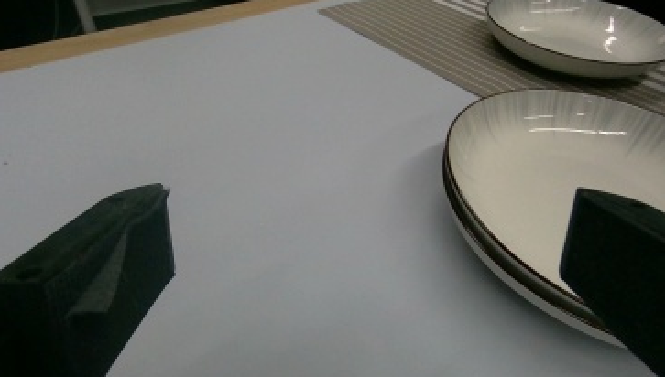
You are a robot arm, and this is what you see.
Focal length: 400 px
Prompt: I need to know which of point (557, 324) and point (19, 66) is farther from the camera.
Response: Point (19, 66).

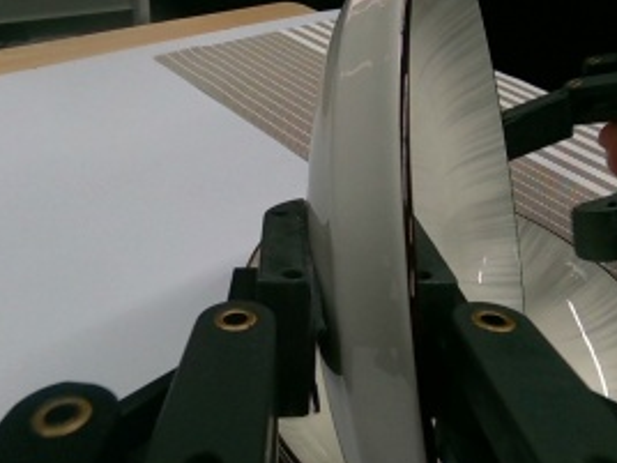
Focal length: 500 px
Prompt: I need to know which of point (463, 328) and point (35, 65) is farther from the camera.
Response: Point (35, 65).

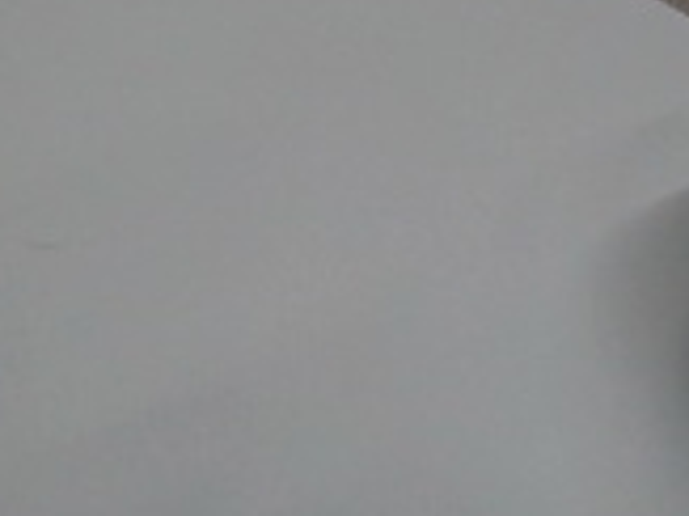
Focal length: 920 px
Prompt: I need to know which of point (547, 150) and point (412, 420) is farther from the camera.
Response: Point (547, 150).

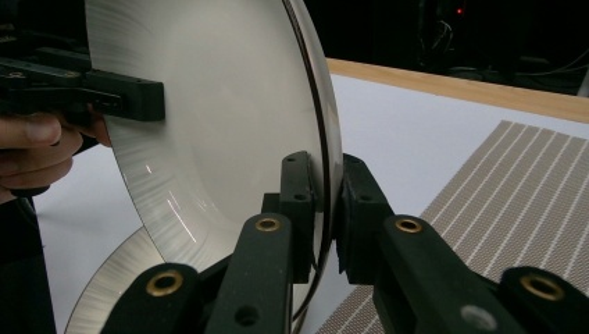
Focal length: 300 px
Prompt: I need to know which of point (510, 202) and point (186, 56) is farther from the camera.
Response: Point (510, 202).

